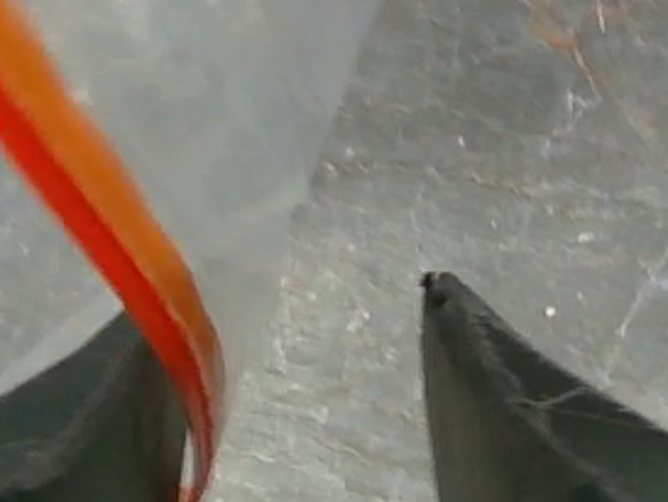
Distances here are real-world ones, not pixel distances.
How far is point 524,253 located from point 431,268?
0.105ft

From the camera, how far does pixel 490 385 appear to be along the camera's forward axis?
0.10 m

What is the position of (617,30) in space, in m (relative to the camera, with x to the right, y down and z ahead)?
(0.087, -0.068, 0.291)

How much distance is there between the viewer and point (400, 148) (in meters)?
0.32

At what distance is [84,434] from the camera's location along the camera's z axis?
0.09 meters

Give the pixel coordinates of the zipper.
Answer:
(1, 50)

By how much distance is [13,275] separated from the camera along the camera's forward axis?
39.3 centimetres

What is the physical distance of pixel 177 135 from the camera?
0.35 m

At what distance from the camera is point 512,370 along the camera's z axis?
104 millimetres

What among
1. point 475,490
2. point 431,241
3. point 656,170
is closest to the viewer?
point 475,490

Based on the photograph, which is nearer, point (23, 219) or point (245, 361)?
point (245, 361)

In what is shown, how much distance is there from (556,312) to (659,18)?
3.86 inches

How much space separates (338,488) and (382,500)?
17 millimetres

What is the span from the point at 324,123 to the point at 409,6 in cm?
5.0

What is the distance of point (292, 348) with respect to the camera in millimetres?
352

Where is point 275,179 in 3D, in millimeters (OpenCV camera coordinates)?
(-21, -26, 342)

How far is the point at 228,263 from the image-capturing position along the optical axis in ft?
1.17

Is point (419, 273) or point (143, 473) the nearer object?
point (143, 473)
